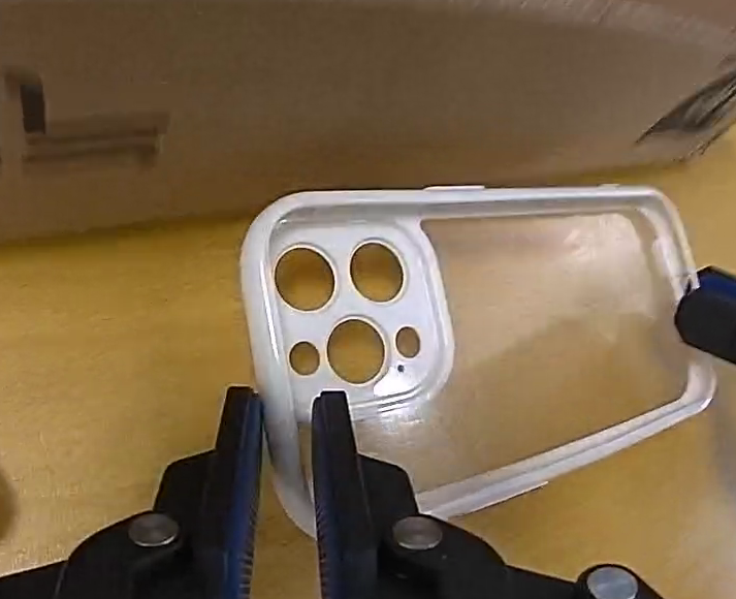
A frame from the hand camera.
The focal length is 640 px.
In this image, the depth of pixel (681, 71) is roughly 163 mm.
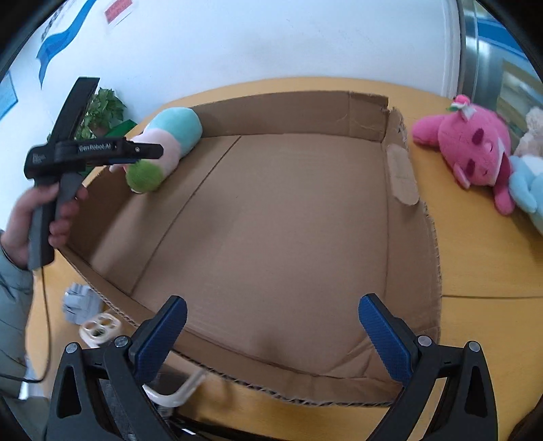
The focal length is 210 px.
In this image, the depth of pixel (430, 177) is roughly 251 mm.
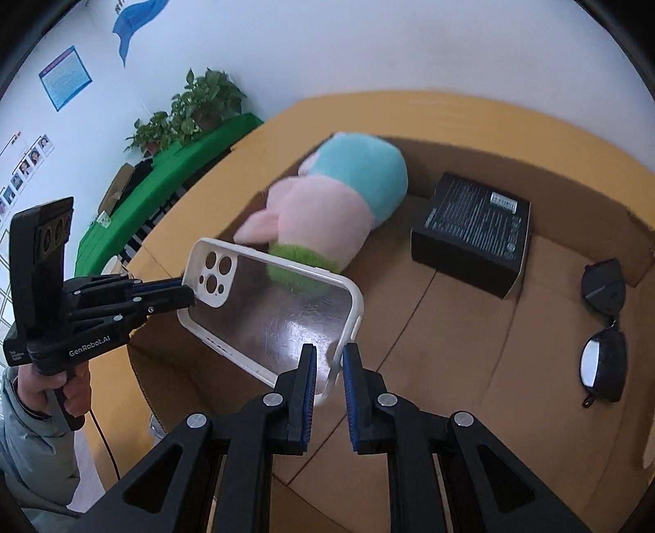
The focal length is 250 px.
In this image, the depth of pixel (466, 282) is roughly 206 mm.
